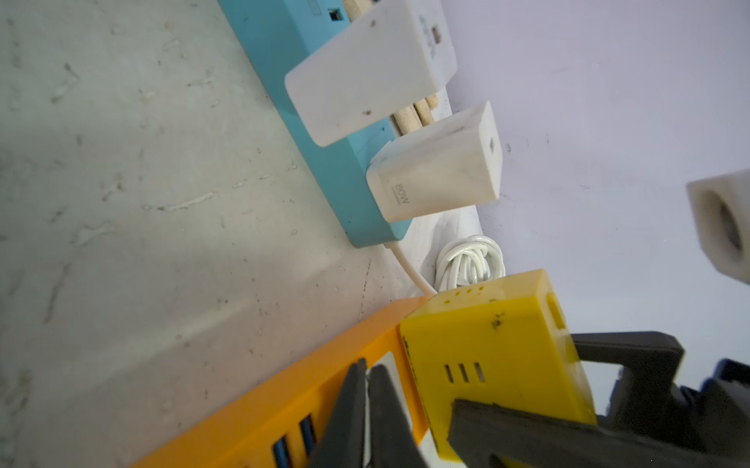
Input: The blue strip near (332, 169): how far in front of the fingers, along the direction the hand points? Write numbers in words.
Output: Eight centimetres.
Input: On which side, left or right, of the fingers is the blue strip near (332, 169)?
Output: Left.
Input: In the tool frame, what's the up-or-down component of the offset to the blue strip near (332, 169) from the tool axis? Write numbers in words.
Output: Five centimetres up.
